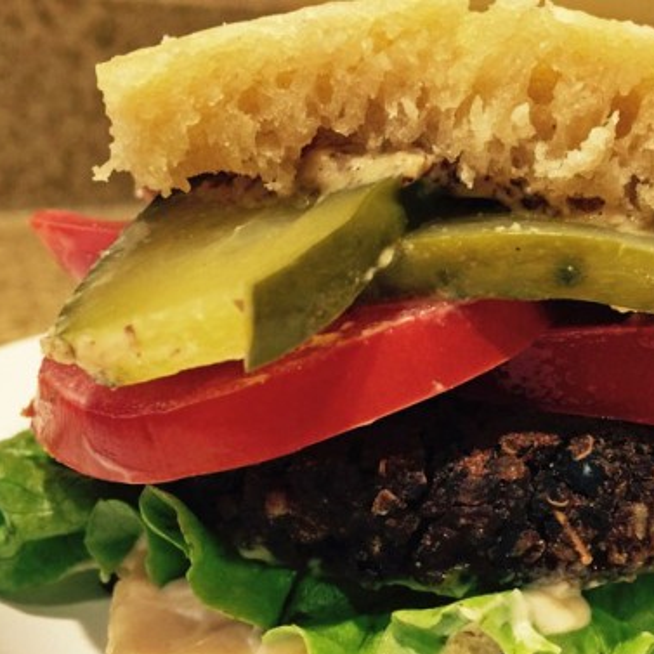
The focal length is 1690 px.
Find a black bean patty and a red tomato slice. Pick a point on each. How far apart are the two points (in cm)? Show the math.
Black bean patty: at (495, 498), depth ~ 23.2 cm
Red tomato slice: at (276, 391), depth ~ 22.5 cm
Gap in the image plane ~ 3.3 cm
Depth gap = 23.2 - 22.5 = 0.7 cm
Straight-line distance = sqrt(gap in the image plane**2 + depth gap**2) = sqrt(3.3**2 + 0.7**2) = 3.4 cm
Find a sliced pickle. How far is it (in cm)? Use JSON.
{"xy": [651, 273], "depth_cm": 22.8}
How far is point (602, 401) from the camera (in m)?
0.241
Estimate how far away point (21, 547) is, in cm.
26.1
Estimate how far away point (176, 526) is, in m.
0.247
